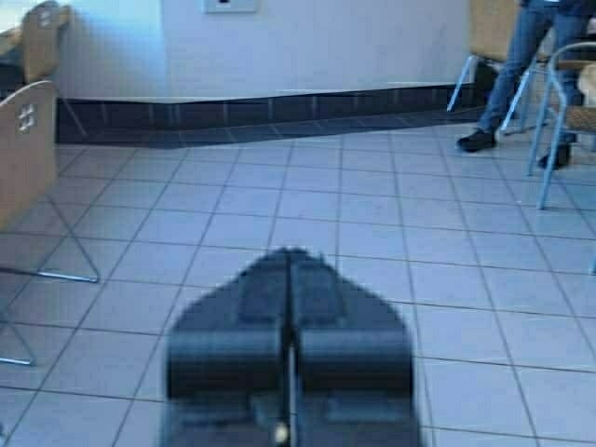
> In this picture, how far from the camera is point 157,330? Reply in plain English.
Looks like 189 centimeters.
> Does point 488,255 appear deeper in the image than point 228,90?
no
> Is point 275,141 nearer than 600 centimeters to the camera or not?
yes
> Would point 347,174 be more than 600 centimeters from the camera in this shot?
no
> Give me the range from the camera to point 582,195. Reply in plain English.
Looks like 265 centimeters.
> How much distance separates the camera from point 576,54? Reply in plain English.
About 256 centimeters.
